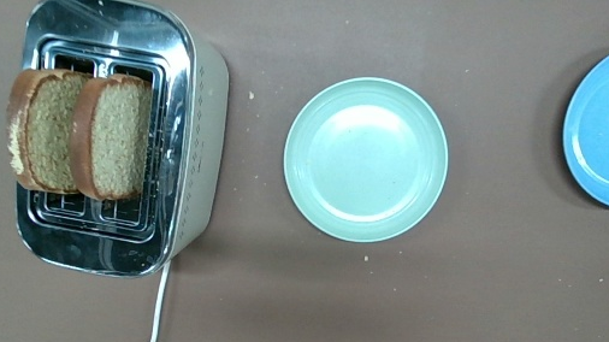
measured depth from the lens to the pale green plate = 58.4 cm.
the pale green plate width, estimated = 20.1 cm.
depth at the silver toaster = 43.4 cm.
